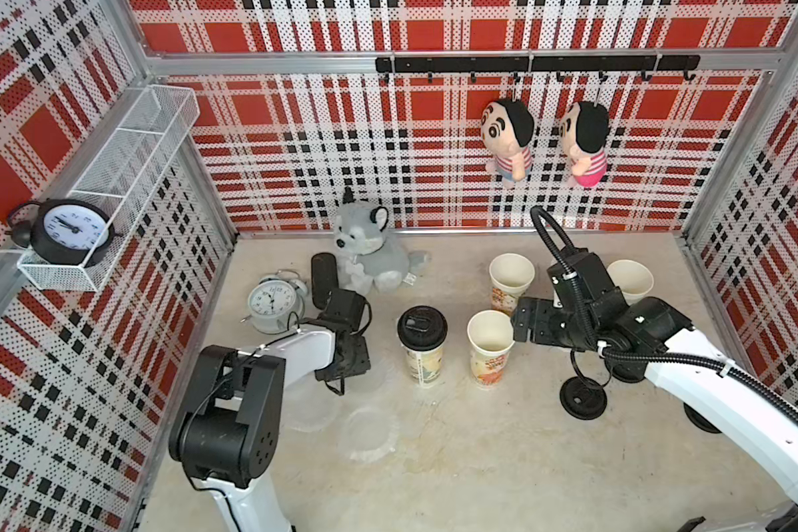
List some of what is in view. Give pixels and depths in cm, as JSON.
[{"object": "black glasses case", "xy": [323, 265], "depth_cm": 115.0}, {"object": "black hook rail", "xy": [645, 64], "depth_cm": 90.4}]
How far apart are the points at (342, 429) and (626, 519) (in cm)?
52.0
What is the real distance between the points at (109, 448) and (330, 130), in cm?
72.6
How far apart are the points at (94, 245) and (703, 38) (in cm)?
105.8
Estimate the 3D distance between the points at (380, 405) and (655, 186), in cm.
83.0
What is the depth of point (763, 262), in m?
1.016
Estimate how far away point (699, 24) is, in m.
0.886
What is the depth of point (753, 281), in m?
1.049
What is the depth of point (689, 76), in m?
0.907
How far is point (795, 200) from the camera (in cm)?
92.3
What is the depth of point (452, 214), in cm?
127.4
